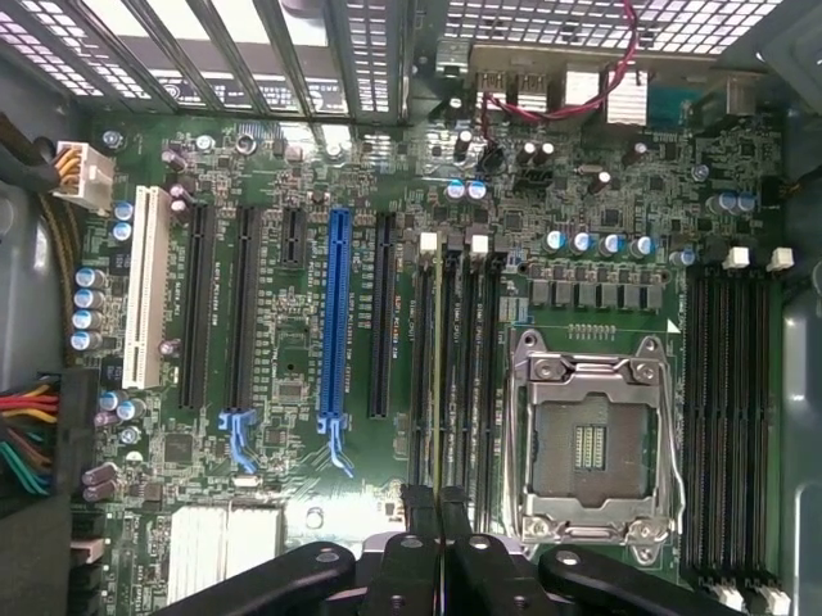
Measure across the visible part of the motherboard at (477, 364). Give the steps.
True size ≈ 31.1 cm
Endpoints: (97, 365), (777, 364)
Size in the image = √((777 - 97)² + (365 - 364)²) = 680 px
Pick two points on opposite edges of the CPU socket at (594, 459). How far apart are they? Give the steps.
True size ≈ 8.3 cm
Endpoints: (590, 541), (600, 356)
Size in the image = √((600 - 590)² + (541 - 356)²) = 185 px
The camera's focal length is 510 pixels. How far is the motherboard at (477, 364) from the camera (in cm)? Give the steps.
Depth = focal length × true size / size in the image = 510 × 31.1 / 680 = 23.3 cm
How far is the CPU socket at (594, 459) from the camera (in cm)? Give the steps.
Depth = focal length × true size / size in the image = 510 × 8.3 / 185 = 22.9 cm
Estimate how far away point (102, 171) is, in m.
0.22
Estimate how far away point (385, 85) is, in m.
0.20
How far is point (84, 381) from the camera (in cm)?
21.1
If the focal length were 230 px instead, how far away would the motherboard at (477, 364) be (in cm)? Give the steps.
Depth = focal length × true size / size in the image = 230 × 31.1 / 680 = 10.5 cm
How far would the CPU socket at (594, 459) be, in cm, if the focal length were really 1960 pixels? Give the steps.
Depth = focal length × true size / size in the image = 1960 × 8.3 / 185 = 87.9 cm
